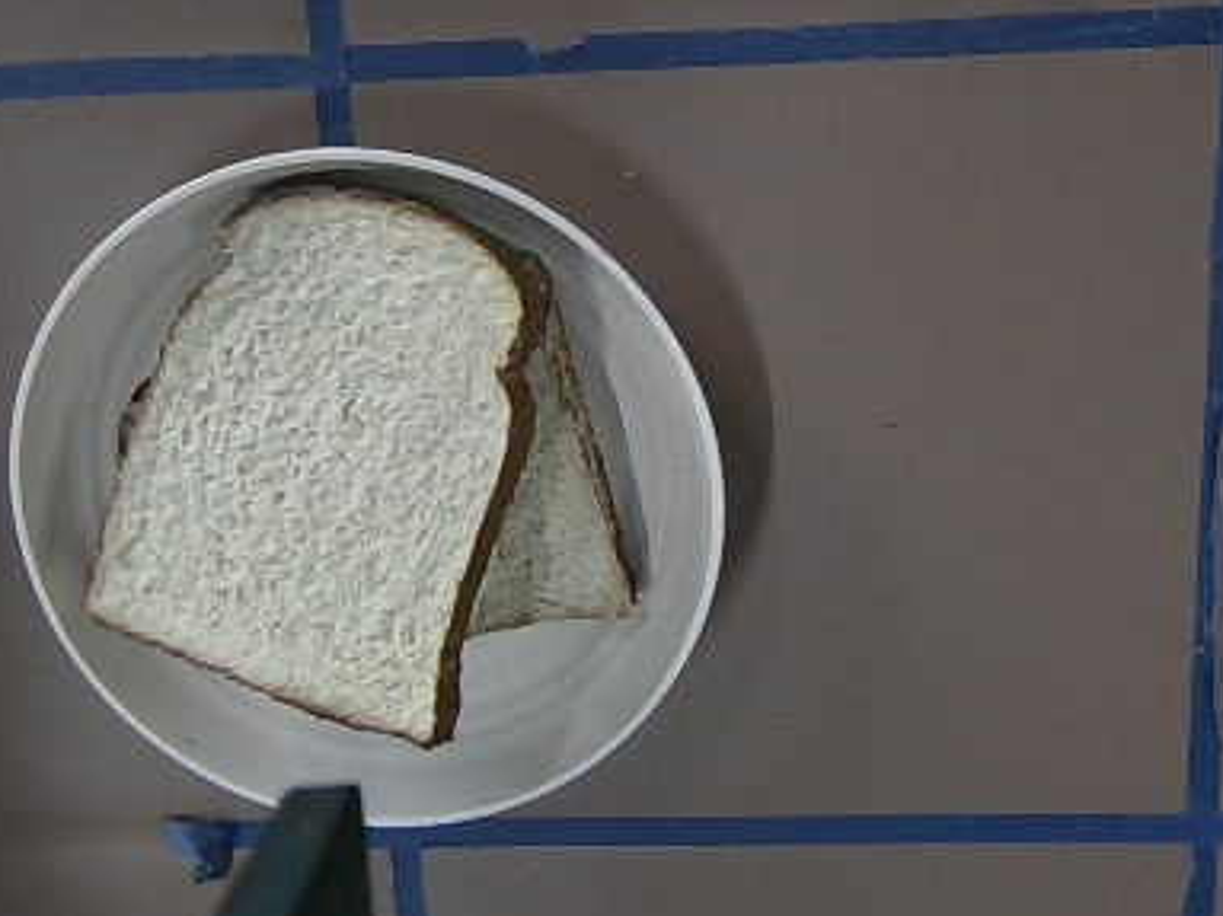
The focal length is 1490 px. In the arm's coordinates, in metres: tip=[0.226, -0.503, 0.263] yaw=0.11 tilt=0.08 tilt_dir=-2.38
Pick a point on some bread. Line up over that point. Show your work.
Bread: at (333, 426)
Spot straight below the gripper: (805, 330)
Gap right in the picture ≈ -0.125 m
Gap up in the picture ≈ -0.017 m
Picture right, in the arm's axes = (cos(yaw), sin(yaw)) = (cos(0.11), sin(0.11)) = (0.994, 0.110)
Picture up, in the arm's axes = (-sin(yaw), cos(yaw)) = (-0.110, 0.994)
Move = gap right × picture right + gap up × picture up = -0.125 × (0.994, 0.110) + (-0.017) × (-0.110, 0.994) = (-0.122, -0.031) m
Goal = tip + move = (0.226, -0.503) + (-0.122, -0.031) = (0.104, -0.534) m
Distance to move = √((-0.122)² + (-0.031)²) = 0.126 m
Lined up before the move (within 0.02 m)? 0.126 ≥ 0.02, so no
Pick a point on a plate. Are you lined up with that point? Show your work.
Plate: at (554, 697)
Spot straight below the gripper: (805, 330)
Gap right in the picture ≈ -0.074 m
Gap up in the picture ≈ -0.107 m
Picture right, in the arm's axes = (cos(yaw), sin(yaw)) = (cos(0.11), sin(0.11)) = (0.994, 0.110)
Picture up, in the arm's axes = (-sin(yaw), cos(yaw)) = (-0.110, 0.994)
Move = gap right × picture right + gap up × picture up = -0.074 × (0.994, 0.110) + (-0.107) × (-0.110, 0.994) = (-0.062, -0.114) m
Goal = tip + move = (0.226, -0.503) + (-0.062, -0.114) = (0.164, -0.617) m
Distance to move = √((-0.062)² + (-0.114)²) = 0.130 m
Lined up (within 0.02 m)? 0.130 ≥ 0.02, so no
